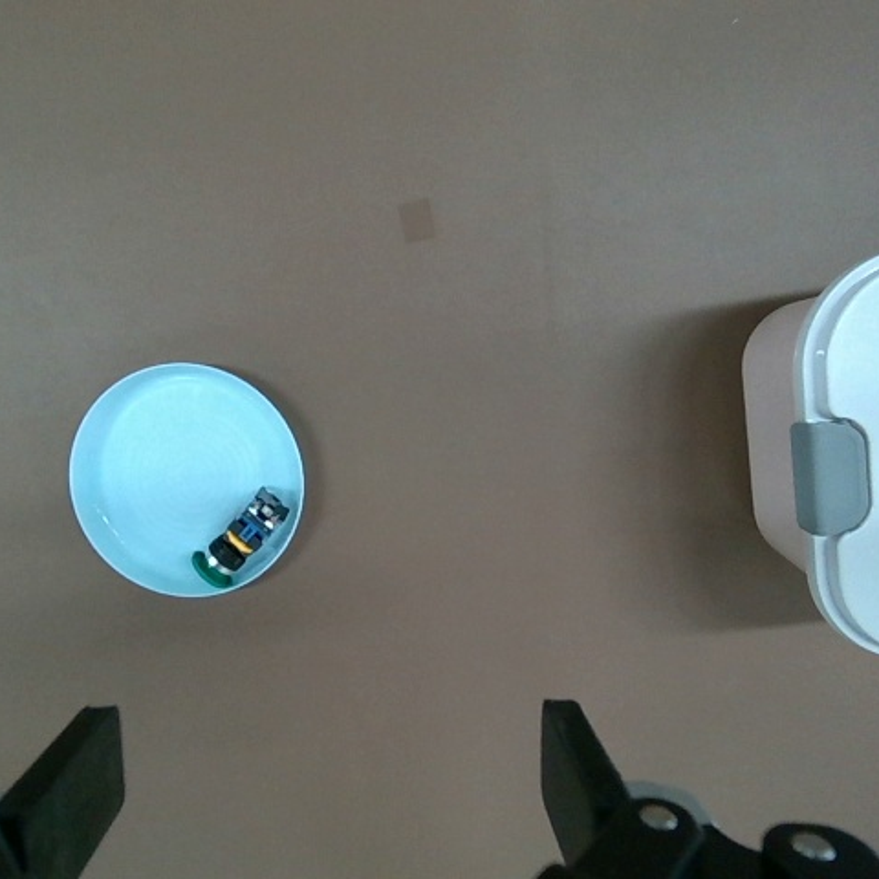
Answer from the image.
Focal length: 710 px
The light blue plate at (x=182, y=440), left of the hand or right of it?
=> left
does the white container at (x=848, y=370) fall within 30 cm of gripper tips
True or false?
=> false
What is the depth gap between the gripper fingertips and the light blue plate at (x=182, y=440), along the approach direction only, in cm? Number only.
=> 40.1
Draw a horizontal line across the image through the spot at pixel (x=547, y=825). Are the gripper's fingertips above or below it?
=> above
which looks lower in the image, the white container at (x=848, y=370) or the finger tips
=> the finger tips
